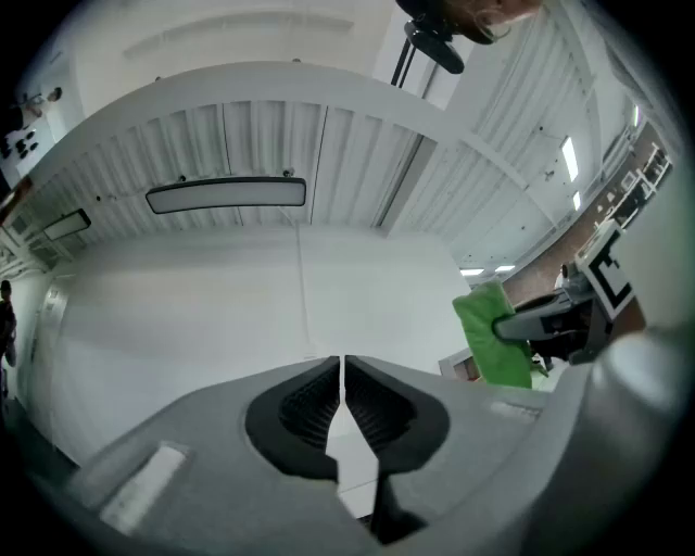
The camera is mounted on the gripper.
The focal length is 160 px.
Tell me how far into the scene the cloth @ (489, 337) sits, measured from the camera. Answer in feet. The camera is 0.5 feet from the cloth @ (489, 337).
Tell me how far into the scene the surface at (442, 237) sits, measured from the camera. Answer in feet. The camera is 8.1 feet from the surface at (442, 237).
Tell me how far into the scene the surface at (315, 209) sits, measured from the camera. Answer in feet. The camera is 5.3 feet from the surface at (315, 209).
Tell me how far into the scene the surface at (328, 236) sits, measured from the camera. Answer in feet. The camera is 5.6 feet from the surface at (328, 236).
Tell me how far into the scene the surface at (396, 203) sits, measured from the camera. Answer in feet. The camera is 5.4 feet from the surface at (396, 203).
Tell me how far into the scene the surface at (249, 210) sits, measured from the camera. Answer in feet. The camera is 4.6 feet from the surface at (249, 210).
